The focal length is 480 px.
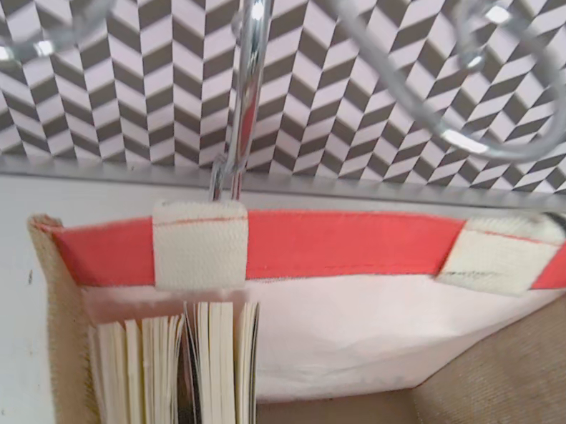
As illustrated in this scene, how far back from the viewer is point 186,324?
184mm

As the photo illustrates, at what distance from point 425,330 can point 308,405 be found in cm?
15.1

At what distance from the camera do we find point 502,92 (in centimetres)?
48.9

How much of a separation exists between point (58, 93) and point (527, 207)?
0.531m

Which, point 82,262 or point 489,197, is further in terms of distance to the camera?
point 489,197

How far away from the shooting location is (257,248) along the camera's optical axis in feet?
0.649

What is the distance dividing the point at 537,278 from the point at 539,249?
0.069 ft

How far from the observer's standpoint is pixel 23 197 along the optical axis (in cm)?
47.7

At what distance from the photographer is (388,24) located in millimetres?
423

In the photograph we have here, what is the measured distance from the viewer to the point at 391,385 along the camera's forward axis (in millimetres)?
388

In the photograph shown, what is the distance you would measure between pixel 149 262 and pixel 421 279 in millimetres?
126

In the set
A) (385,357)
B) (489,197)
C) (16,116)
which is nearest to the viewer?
(385,357)

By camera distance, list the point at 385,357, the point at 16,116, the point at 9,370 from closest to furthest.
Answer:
the point at 385,357, the point at 9,370, the point at 16,116

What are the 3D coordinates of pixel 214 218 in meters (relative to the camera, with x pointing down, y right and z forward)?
(0.003, -0.027, 0.183)

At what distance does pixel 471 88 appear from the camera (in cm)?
48.3

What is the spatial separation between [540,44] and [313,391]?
0.324m

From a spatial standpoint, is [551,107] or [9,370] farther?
[551,107]

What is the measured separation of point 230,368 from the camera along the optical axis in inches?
6.73

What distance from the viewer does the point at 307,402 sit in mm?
387

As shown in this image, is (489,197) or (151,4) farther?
(489,197)

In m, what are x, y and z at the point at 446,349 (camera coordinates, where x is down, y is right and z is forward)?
(0.082, 0.098, 0.311)

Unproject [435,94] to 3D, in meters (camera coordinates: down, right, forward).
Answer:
(-0.095, 0.131, 0.484)

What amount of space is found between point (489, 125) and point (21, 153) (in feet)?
1.558
